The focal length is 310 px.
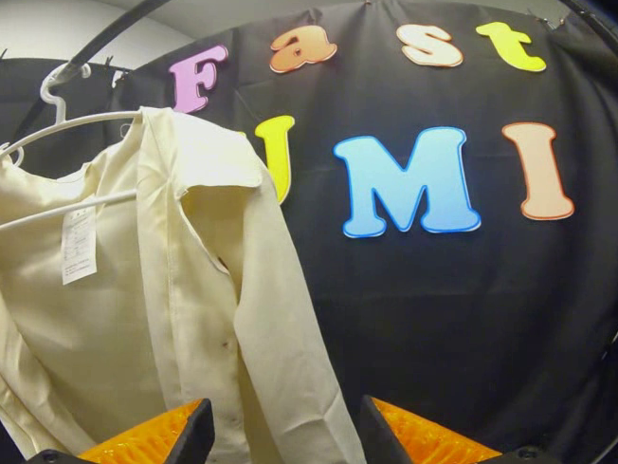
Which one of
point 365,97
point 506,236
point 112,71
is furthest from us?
point 112,71

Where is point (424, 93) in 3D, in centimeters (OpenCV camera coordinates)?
(32.3, -45.0, 72.4)

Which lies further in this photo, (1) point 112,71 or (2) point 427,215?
(1) point 112,71

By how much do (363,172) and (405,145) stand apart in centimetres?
14.1

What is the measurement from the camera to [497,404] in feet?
2.20

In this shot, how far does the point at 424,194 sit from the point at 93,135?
119.3 cm

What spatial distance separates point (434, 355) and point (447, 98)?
805mm

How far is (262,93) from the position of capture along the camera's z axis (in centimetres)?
85.8

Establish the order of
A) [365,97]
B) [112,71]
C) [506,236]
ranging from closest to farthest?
[506,236], [365,97], [112,71]

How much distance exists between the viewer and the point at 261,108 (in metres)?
0.86

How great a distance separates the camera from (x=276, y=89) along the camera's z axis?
84.4cm

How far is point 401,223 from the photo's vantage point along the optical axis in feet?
2.45

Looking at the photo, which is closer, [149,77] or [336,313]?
[336,313]

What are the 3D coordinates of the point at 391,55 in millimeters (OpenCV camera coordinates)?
(256, -615, 745)

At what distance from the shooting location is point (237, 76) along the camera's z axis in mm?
882

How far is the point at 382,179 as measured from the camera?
760 mm

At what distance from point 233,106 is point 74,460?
3.321ft

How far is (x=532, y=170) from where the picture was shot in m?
0.64

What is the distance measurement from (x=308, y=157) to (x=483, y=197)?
1.572ft

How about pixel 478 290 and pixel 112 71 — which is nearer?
pixel 478 290

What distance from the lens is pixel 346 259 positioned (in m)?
0.78

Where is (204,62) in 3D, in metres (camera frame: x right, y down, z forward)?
(-0.363, -0.739, 0.916)

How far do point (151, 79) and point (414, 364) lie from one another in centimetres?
148.2
